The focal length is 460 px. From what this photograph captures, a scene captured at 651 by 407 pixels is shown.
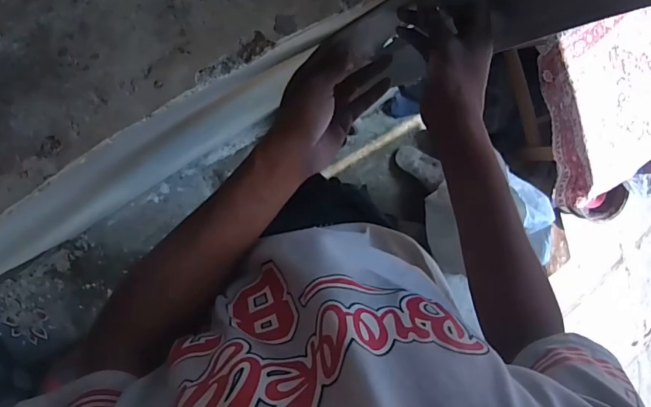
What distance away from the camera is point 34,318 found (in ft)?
4.602

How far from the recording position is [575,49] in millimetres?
1083

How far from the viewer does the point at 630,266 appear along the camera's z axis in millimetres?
1823

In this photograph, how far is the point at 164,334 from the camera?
0.366 meters

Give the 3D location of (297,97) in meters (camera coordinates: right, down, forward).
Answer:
(-0.025, -0.099, 0.416)

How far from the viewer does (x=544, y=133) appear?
1.347m

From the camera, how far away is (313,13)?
349 mm

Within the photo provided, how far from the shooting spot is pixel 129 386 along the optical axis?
11.49 inches

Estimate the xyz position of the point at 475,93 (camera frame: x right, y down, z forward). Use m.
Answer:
(0.133, -0.095, 0.376)

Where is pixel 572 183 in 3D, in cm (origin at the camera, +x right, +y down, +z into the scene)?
(72.7, -5.8, 118.7)

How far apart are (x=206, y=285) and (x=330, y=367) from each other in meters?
0.166

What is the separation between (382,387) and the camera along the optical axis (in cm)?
23.4

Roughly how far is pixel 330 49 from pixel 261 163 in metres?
0.138

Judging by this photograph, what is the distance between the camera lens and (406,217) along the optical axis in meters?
1.519
